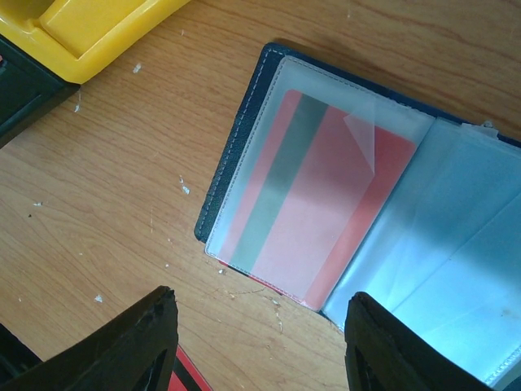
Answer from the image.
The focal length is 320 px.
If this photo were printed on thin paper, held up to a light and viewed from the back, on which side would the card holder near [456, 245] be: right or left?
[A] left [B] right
A
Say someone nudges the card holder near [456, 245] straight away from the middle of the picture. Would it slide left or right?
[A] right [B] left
A
